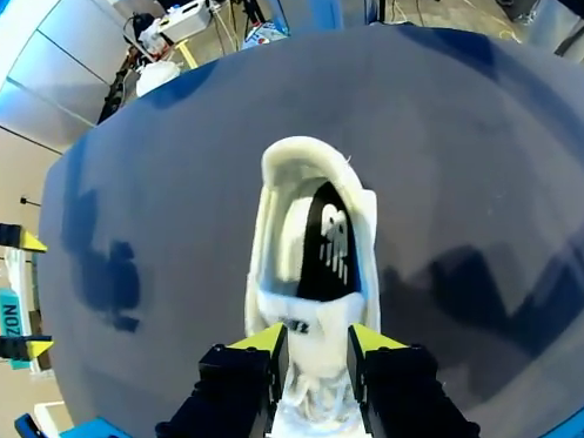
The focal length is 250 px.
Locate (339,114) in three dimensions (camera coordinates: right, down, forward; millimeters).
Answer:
(50, -117, 256)

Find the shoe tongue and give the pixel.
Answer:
[310,337]

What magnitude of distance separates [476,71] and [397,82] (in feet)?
0.42

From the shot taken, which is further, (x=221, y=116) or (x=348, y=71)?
(x=221, y=116)

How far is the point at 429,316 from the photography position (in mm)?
195

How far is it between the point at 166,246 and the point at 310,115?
23.3 cm

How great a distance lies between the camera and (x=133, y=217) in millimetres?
310

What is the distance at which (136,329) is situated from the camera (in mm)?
278

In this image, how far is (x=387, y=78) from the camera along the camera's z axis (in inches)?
9.86

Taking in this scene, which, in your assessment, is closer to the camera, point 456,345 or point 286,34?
point 456,345

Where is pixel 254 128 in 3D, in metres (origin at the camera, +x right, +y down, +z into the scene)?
(-0.046, -0.107, 0.280)

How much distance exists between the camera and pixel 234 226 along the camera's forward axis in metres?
0.26

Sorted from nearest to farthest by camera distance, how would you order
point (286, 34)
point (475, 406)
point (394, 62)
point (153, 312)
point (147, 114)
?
point (475, 406)
point (394, 62)
point (153, 312)
point (147, 114)
point (286, 34)

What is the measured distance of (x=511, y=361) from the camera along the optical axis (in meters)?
0.15

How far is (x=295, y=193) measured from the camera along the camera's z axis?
172 millimetres

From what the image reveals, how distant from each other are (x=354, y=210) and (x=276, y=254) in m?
0.06

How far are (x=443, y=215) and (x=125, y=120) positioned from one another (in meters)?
0.53

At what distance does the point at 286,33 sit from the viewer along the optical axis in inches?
25.36
